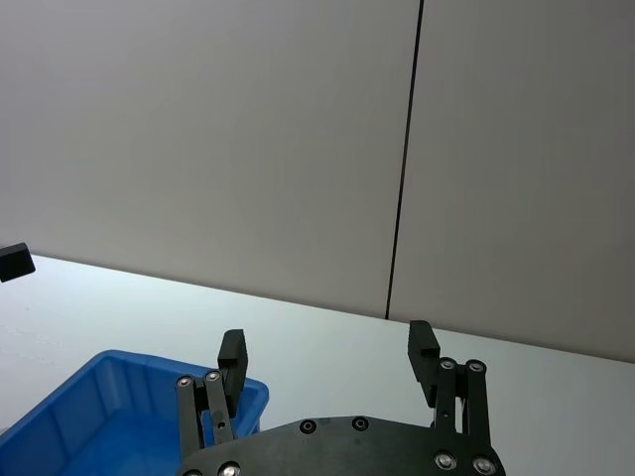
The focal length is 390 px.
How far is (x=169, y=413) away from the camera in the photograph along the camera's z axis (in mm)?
386

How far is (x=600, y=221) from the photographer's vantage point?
44.1cm

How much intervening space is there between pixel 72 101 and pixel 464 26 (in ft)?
1.79

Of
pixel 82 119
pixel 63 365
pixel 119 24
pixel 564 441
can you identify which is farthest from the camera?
pixel 82 119

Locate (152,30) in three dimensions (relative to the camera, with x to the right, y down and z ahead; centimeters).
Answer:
(-21.4, -27.3, 50.6)

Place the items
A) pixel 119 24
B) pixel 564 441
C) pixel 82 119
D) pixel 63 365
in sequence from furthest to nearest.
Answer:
1. pixel 82 119
2. pixel 119 24
3. pixel 63 365
4. pixel 564 441

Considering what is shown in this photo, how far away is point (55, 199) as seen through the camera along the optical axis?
657mm

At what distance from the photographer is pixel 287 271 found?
1.943 ft

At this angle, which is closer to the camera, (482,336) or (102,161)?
(482,336)

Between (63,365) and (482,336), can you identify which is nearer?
(63,365)

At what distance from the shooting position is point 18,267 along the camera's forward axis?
9.14 inches

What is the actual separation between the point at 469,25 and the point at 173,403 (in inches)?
19.29

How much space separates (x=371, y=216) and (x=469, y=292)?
167 mm

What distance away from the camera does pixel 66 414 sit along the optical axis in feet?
1.11

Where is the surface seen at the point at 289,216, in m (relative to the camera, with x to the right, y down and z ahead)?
(-0.038, -0.031, 0.556)

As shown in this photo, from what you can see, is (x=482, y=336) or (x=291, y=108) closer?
(x=291, y=108)

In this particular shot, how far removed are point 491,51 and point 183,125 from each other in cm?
39.8

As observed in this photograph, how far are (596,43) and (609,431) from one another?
394 mm

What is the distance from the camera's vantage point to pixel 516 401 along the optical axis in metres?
0.44

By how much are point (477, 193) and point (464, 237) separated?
0.194 ft

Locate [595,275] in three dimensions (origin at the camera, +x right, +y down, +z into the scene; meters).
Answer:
(0.338, 0.044, 0.467)

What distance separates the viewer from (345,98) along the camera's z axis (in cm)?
47.4

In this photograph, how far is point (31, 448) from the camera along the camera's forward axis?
12.15 inches
